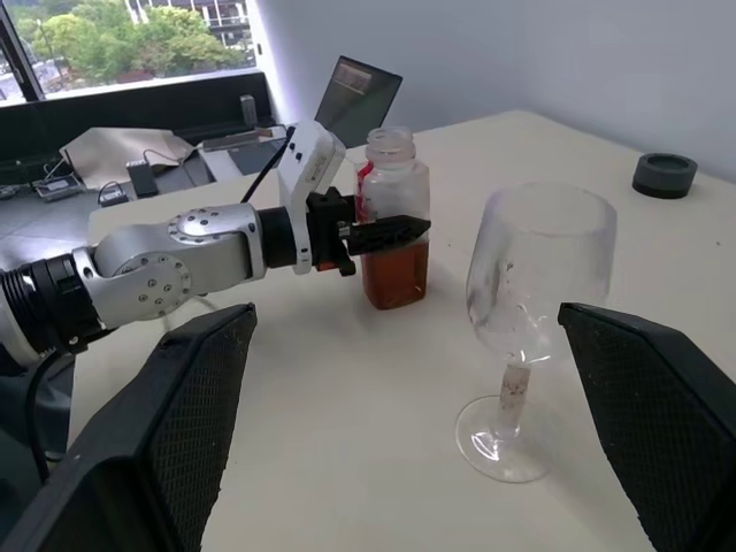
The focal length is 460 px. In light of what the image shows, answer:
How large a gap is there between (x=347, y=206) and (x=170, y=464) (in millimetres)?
313

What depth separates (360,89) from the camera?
100.2cm

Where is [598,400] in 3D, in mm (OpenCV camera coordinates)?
(48, 24, 90)

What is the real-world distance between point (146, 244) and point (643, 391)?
300mm

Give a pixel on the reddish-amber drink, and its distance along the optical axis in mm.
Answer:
[397,274], 390 mm

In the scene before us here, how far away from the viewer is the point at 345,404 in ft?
1.097

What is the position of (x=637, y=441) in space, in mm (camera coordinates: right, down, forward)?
(47, 27, 75)

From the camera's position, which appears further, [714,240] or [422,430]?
[714,240]

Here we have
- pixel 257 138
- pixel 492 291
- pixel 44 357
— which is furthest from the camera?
pixel 257 138

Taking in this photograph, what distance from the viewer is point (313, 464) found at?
0.299 metres

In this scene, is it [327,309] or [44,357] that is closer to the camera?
[44,357]

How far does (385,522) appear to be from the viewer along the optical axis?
266 millimetres

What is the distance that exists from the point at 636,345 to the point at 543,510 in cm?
23.4

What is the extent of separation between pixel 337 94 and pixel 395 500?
0.991 meters

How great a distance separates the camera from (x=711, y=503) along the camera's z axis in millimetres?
60

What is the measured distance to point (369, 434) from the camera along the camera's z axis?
1.029 ft

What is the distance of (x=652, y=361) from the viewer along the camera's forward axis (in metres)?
0.072

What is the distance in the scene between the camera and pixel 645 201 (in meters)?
0.540
